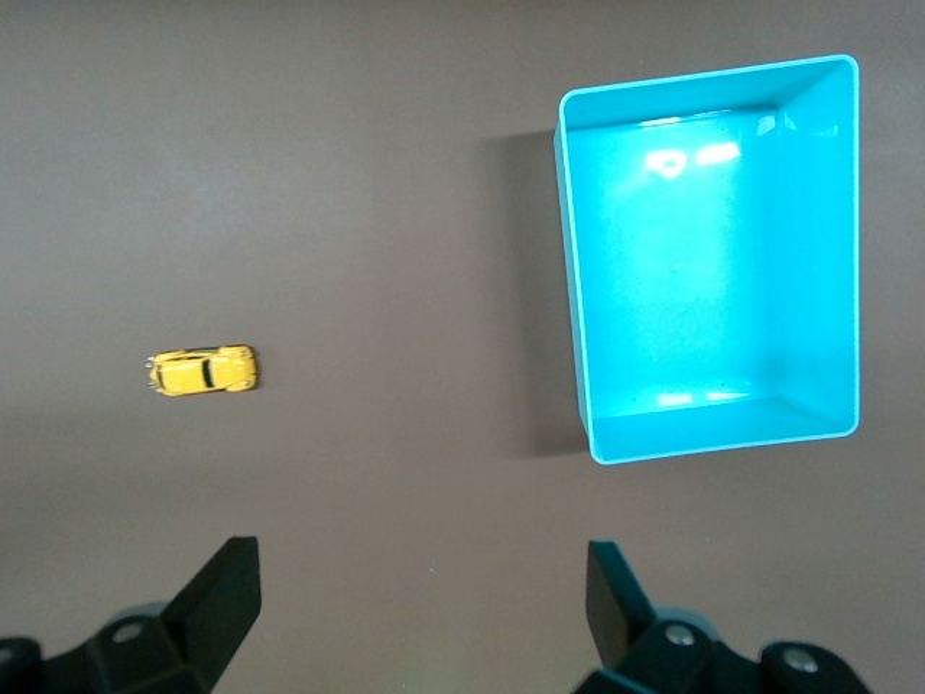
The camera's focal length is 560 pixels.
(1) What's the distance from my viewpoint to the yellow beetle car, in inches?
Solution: around 22.3 in
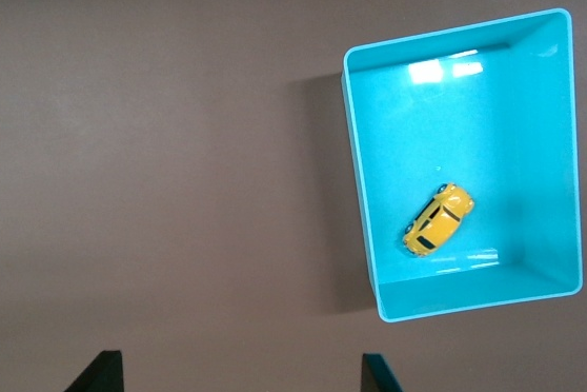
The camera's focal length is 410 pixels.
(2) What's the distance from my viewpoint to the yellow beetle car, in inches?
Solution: around 21.2 in
